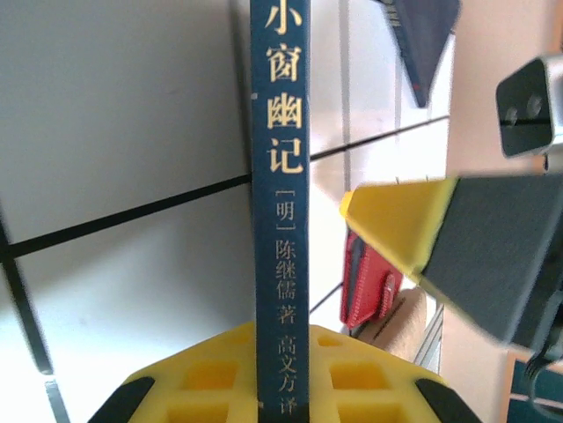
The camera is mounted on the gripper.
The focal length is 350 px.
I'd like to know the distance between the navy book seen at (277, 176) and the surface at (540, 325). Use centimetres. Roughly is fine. About 11 cm.
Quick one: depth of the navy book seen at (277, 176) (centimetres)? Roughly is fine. About 6 cm.
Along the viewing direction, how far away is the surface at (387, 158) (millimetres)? About 303 mm.
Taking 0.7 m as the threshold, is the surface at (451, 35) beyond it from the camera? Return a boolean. False
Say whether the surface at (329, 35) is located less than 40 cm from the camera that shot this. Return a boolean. True
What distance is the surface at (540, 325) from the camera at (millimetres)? About 112 mm.
